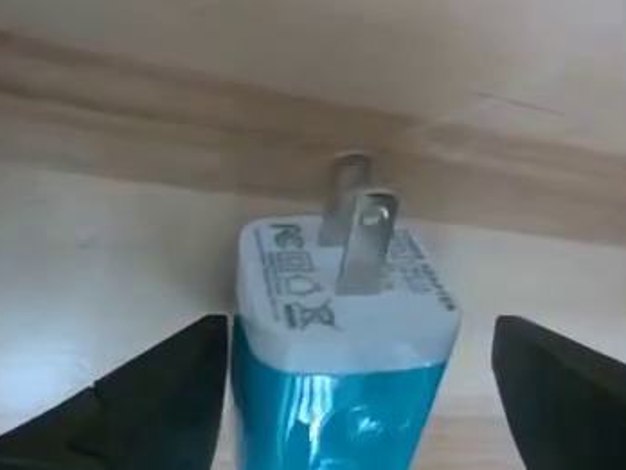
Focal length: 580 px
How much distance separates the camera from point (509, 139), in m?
0.109 meters

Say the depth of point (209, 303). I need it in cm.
11.7 centimeters

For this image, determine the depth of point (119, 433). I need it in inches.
2.4 inches

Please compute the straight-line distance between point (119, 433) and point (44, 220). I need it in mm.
52 millimeters

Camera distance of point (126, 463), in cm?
6.1 centimeters

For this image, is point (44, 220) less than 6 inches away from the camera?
yes

